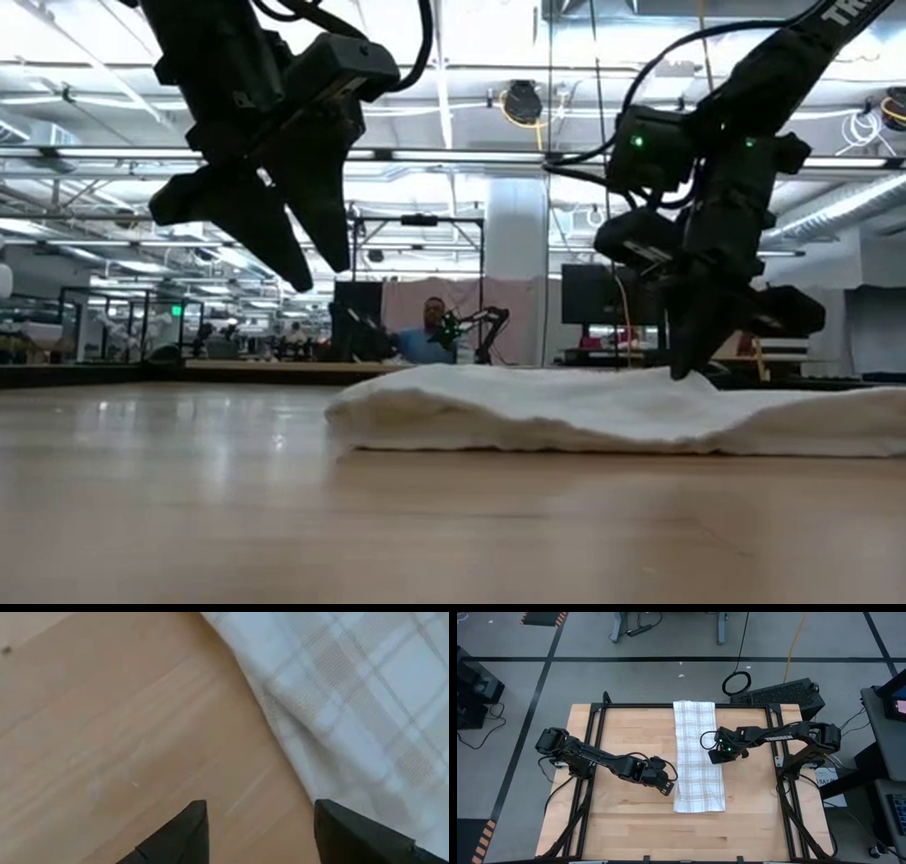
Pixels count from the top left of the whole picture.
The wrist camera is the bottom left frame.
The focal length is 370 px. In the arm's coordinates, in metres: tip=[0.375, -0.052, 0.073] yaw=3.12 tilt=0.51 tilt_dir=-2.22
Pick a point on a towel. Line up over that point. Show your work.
Towel: pixel (406, 684)
Where the gripper would land: (201, 803)
Error right in the picture ~ 0.115 m
Error up in the picture ~ 0.063 m
Picture right, in the arm's axes = (cos(yaw), sin(yaw)) = (cos(3.12), sin(3.12)) = (-1.000, 0.022)
Picture up, in the arm's axes = (-sin(yaw), cos(yaw)) = (-0.022, -1.000)
Move = error right * picture right + error up * picture up = 0.115 * (-1.000, 0.022) + 0.063 * (-0.022, -1.000) = (-0.116, -0.060) m
Target = tip + move = (0.375, -0.052) + (-0.116, -0.060) = (0.259, -0.112) m
Length of the move = sqrt((-0.116)**2 + (-0.060)**2) = 0.131 m
Already lined up (within 0.02 m)? 0.131 >= 0.02, so no
